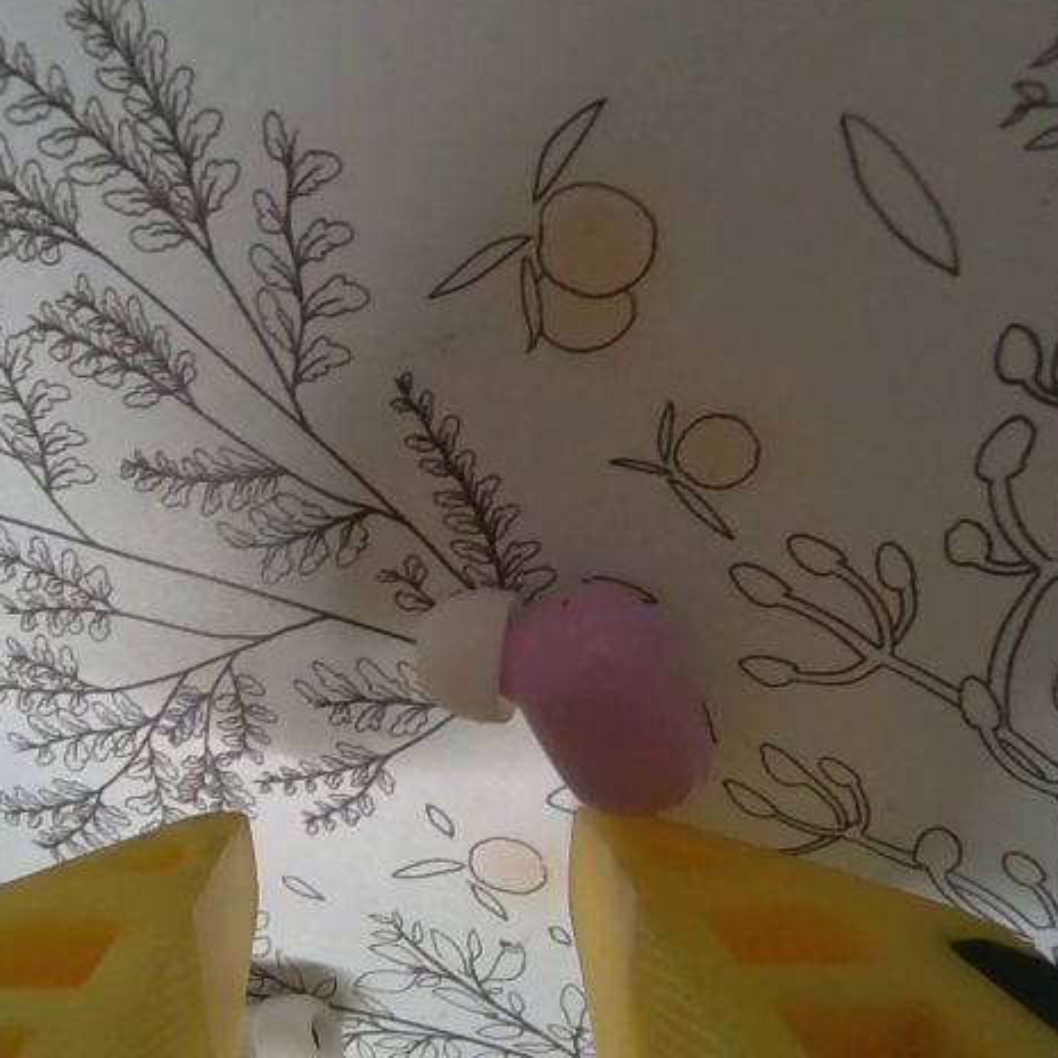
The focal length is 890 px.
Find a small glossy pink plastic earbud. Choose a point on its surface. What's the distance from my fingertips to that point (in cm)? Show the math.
Where the fingertips would meet: pixel (413, 849), depth ≈ 9.3 cm
Small glossy pink plastic earbud: pixel (590, 665), depth ≈ 7.8 cm
Ahead = object depth - fingertip depth = 7.8 - 9.3 = -1.5 cm
Right of the fingertips ≈ 1.5 cm
Down from the fingertips ≈ -2.2 cm
Straight-line distance = √(ahead² + right² + down²) = √((-1.5)² + 1.5² + (-2.2)²) = 3.1 cm
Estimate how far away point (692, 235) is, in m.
0.068
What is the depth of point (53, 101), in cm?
7.6
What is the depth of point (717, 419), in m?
0.074
